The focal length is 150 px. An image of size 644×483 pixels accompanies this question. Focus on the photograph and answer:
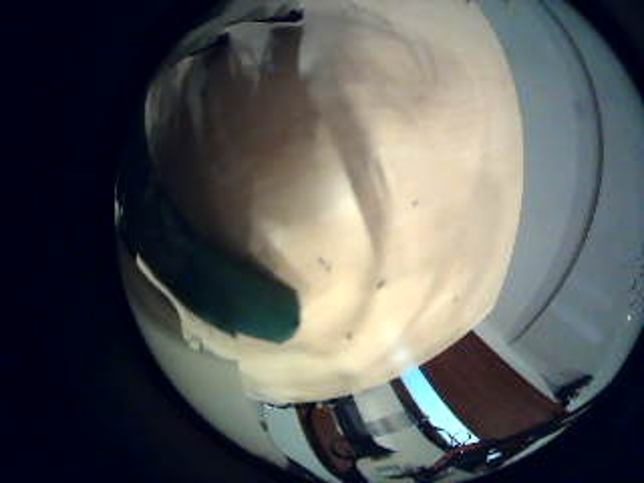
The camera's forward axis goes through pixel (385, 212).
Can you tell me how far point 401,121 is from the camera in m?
0.07

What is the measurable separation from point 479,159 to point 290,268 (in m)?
0.15

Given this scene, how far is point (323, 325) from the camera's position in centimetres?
8.8

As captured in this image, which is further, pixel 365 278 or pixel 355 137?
pixel 365 278

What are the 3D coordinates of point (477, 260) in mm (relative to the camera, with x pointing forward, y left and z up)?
(145, -100, -52)

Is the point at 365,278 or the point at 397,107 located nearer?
the point at 397,107

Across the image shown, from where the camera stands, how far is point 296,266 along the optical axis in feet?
0.23

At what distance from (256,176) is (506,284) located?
45.62 inches

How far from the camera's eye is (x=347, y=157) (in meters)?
0.07

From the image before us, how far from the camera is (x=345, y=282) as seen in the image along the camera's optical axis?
8.5 cm

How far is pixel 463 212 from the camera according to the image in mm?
110

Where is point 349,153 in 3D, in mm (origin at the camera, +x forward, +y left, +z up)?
(66, 17, 27)

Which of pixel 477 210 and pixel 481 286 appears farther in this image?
pixel 481 286

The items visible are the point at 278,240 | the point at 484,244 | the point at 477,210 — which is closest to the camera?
the point at 278,240

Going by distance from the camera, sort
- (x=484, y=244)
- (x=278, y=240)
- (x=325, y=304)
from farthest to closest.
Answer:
(x=484, y=244) → (x=325, y=304) → (x=278, y=240)

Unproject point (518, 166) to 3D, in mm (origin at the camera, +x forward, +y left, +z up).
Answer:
(136, -155, 55)

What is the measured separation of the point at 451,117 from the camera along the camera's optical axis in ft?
0.27

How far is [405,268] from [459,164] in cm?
8.2

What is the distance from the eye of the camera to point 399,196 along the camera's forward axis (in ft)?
0.27

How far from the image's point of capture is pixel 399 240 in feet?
0.30

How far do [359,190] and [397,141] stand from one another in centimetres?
3.2

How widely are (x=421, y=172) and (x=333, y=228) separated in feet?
0.19

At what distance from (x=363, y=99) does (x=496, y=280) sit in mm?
291
